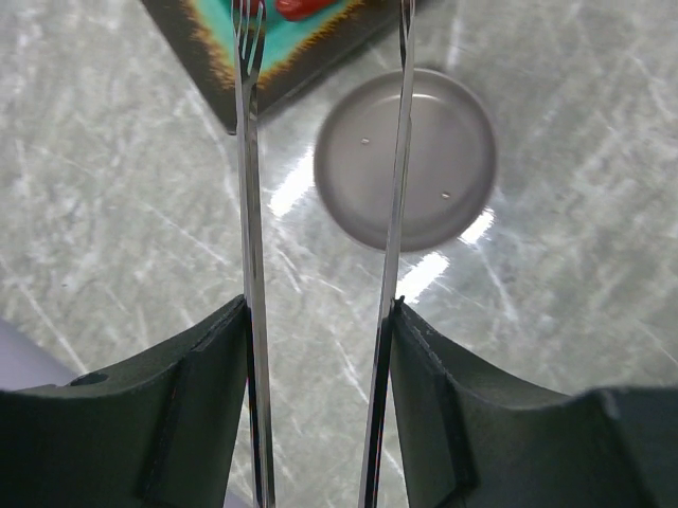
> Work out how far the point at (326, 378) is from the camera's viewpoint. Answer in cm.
34.3
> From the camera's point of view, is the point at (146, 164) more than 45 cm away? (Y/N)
N
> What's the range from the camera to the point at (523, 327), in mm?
304
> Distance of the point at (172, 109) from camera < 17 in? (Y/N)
Y
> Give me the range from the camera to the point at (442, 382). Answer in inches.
3.0
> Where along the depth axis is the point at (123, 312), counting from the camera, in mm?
353
